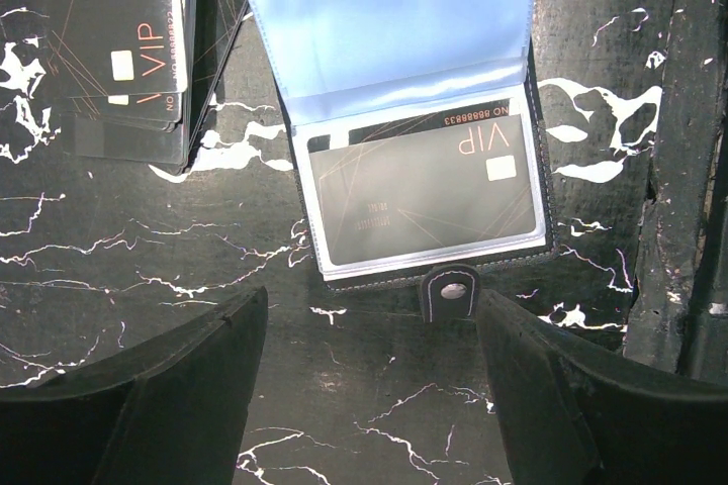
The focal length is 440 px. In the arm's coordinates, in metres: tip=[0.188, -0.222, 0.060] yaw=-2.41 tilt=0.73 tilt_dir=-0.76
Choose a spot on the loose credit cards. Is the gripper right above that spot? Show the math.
Loose credit cards: pixel (122, 82)
Where the gripper would land: (376, 275)
Offset right in the image ≈ -0.101 m
Offset up in the image ≈ 0.079 m
Image right, in the arm's axes = (cos(yaw), sin(yaw)) = (cos(-2.41), sin(-2.41)) = (-0.744, -0.668)
Image up, in the arm's axes = (-sin(yaw), cos(yaw)) = (0.668, -0.744)
Move = offset right × image right + offset up × image up = -0.101 × (-0.744, -0.668) + 0.079 × (0.668, -0.744) = (0.128, 0.009) m
New position = tip + move = (0.188, -0.222) + (0.128, 0.009) = (0.316, -0.213) m
Distance to move = √(0.128² + 0.009²) = 0.128 m
Lined up (within 0.02 m)? 0.128 ≥ 0.02, so no
